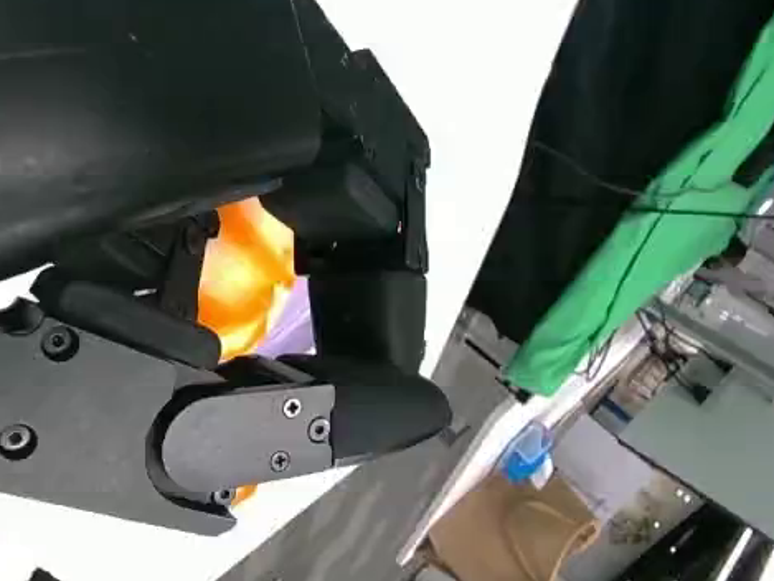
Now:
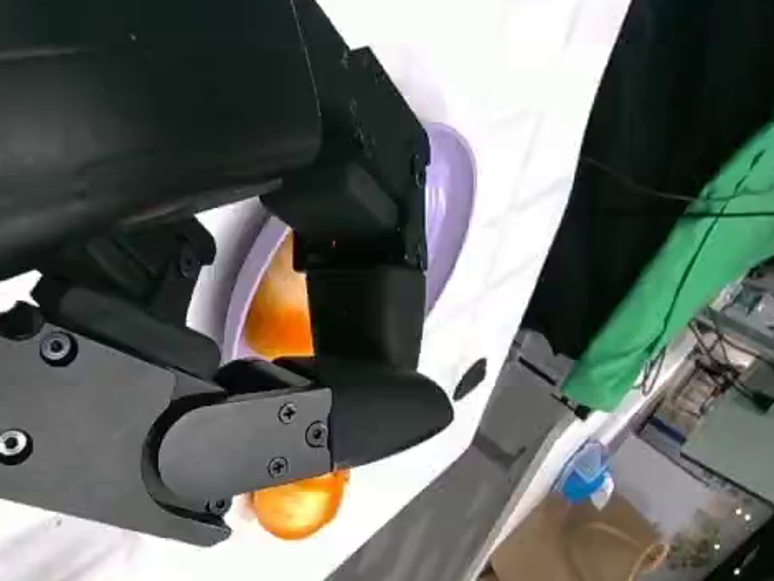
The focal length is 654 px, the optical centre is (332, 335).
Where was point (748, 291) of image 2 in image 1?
[698, 283]
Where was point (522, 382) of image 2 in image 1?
[468, 362]
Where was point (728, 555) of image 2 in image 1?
[665, 534]
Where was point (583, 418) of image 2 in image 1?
[523, 402]
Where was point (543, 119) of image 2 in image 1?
[485, 105]
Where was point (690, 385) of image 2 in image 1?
[644, 369]
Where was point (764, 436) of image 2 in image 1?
[698, 428]
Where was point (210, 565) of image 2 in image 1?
[124, 536]
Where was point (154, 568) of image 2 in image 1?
[60, 539]
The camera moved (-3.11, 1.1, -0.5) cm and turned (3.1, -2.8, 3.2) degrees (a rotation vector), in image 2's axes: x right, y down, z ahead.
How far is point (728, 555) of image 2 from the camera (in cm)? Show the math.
Match in image 1: (665, 534)
Lens distortion: small
Corrected for the turn = (665, 534) rotated by (-3.1, 2.8, -3.2) degrees = (725, 559)
Disparity in y = 559 - 555 = 4 px, too small to triangulate
Estimated depth ≈ 507.3 cm
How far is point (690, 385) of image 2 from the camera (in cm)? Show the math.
Match in image 1: (644, 369)
Lens distortion: small
Corrected for the turn = (644, 369) rotated by (-3.1, 2.8, -3.2) degrees = (688, 387)
Disparity in x = 688 - 690 = -2 px, too small to triangulate
Estimated depth ≈ 660.0 cm
